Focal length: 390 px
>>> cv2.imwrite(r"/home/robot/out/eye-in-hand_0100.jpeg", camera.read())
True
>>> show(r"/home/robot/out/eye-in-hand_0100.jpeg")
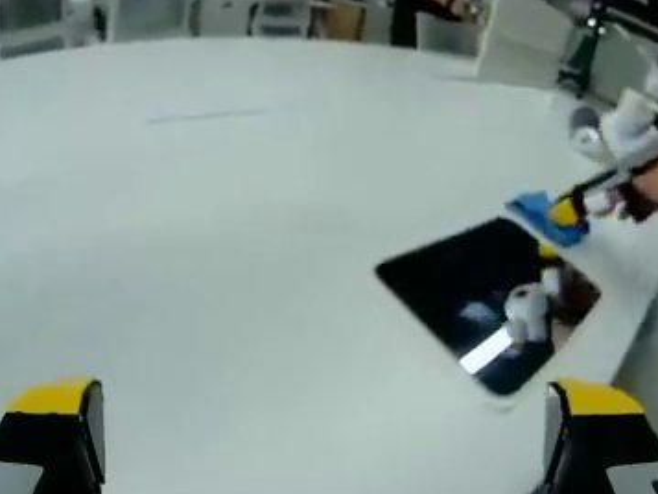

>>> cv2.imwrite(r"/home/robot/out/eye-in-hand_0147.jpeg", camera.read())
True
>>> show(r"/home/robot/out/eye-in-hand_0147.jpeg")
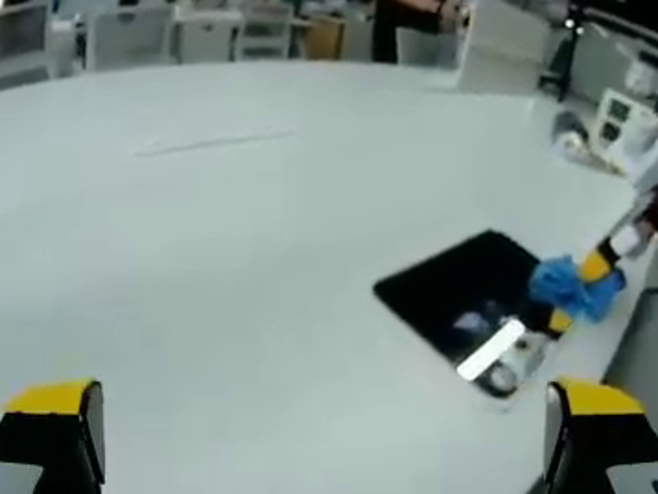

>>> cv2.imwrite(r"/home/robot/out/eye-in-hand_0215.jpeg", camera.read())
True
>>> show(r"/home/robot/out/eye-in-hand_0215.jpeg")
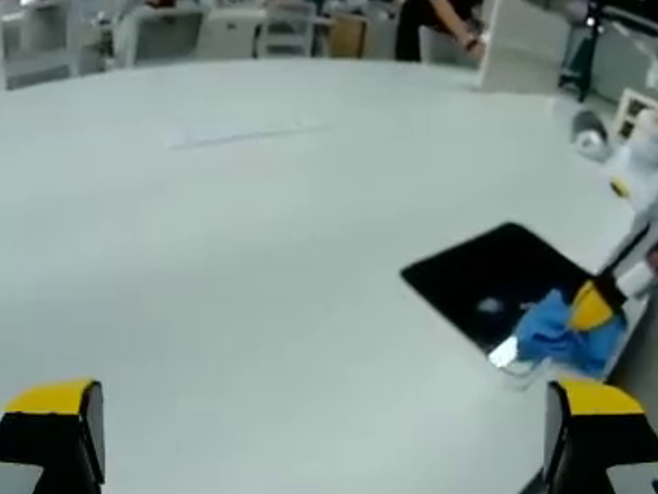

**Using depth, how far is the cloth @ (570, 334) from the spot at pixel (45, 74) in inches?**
94.7 inches

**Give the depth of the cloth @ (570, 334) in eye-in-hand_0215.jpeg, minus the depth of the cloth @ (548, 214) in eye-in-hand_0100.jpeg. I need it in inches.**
-6.3 inches

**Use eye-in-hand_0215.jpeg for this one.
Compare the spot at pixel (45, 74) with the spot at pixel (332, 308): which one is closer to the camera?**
the spot at pixel (332, 308)

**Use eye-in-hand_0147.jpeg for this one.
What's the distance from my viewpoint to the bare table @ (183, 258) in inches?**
14.1 inches

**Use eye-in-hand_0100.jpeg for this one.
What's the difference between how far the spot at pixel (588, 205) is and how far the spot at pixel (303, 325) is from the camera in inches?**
4.4 inches

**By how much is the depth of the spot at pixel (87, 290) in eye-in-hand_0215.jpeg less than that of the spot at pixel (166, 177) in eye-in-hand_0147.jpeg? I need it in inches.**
6.8 inches

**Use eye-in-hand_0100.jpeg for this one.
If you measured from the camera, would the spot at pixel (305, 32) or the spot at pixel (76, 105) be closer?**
the spot at pixel (76, 105)

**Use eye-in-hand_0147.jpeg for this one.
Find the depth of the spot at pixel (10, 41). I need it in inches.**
52.2 inches

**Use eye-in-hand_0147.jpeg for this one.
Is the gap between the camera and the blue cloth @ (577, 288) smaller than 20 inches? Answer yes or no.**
yes

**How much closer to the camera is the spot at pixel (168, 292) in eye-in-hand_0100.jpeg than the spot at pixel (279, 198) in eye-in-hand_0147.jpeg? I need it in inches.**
7.7 inches

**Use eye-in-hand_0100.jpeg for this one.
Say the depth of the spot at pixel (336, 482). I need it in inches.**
7.7 inches

